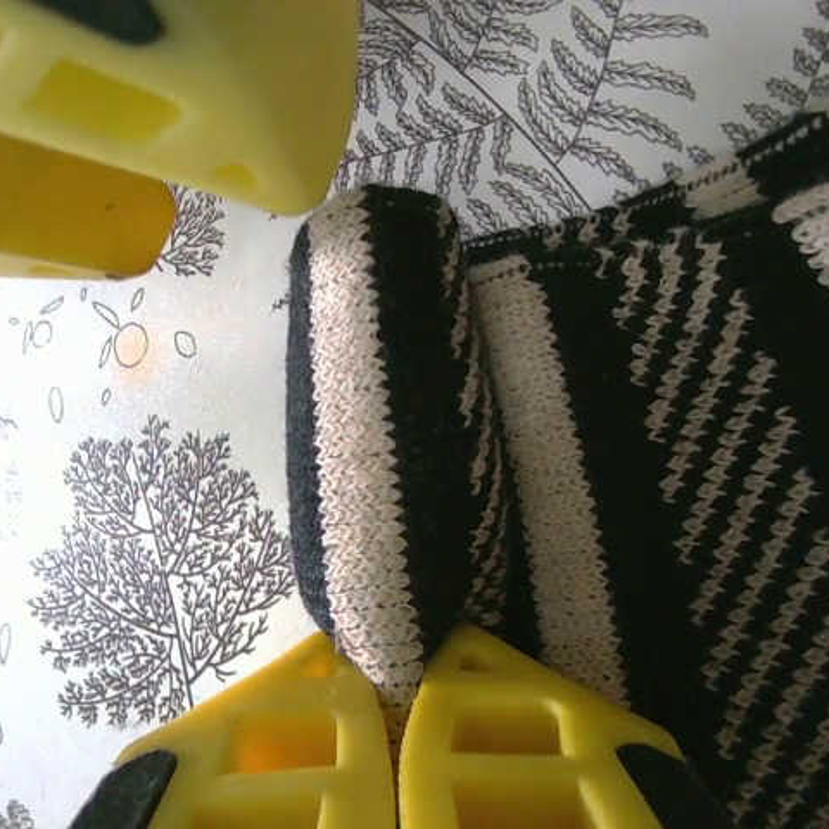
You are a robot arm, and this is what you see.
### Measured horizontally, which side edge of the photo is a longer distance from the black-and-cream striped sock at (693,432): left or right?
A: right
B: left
B

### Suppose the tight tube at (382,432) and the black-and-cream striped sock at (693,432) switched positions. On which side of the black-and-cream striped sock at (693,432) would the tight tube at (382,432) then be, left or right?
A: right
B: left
A

